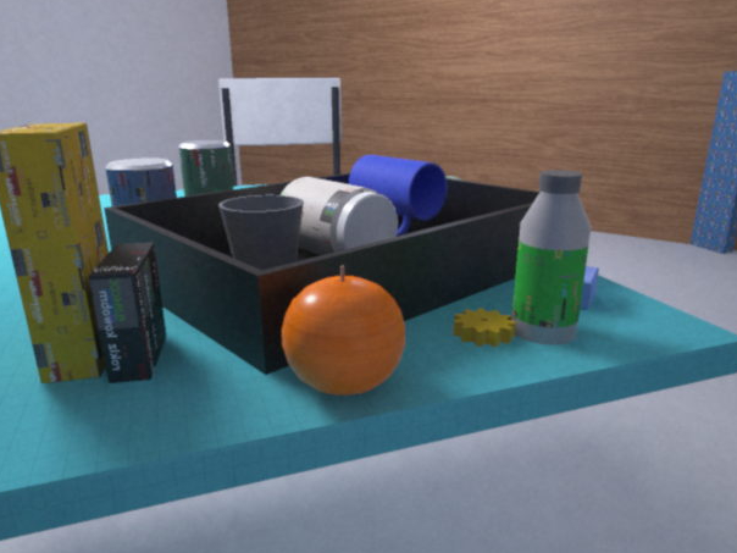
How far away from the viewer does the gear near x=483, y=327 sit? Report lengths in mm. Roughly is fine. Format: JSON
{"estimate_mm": 447}

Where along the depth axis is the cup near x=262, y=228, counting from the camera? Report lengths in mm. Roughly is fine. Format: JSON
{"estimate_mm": 547}

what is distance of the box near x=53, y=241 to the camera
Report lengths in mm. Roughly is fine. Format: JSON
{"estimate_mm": 363}

